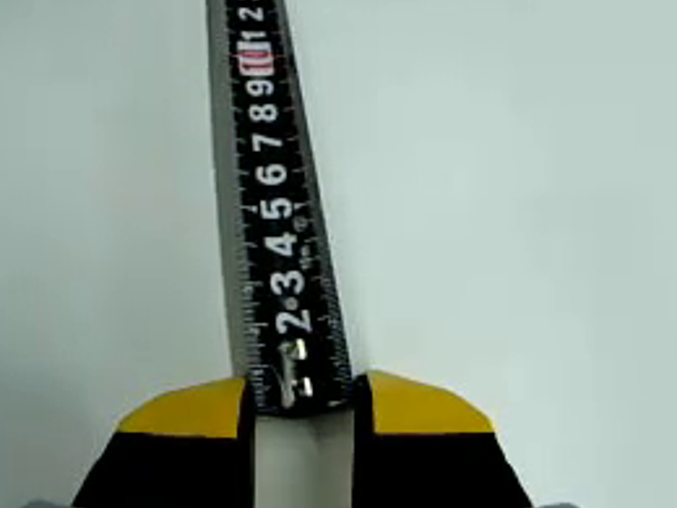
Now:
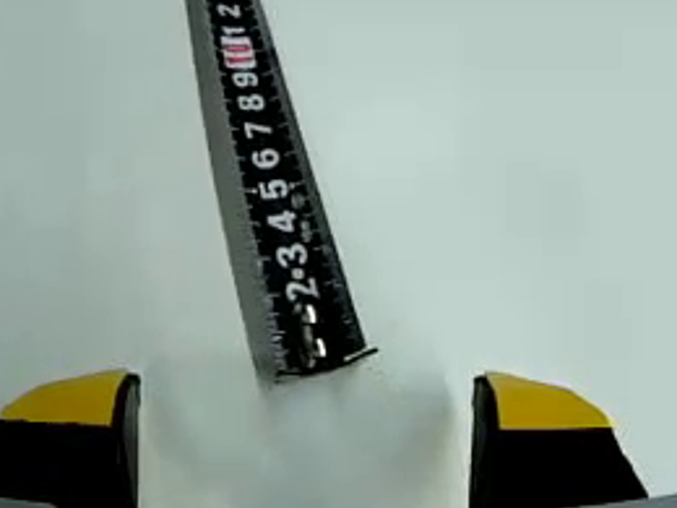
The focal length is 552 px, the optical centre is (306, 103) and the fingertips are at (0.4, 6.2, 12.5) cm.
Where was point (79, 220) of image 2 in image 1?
[79, 231]
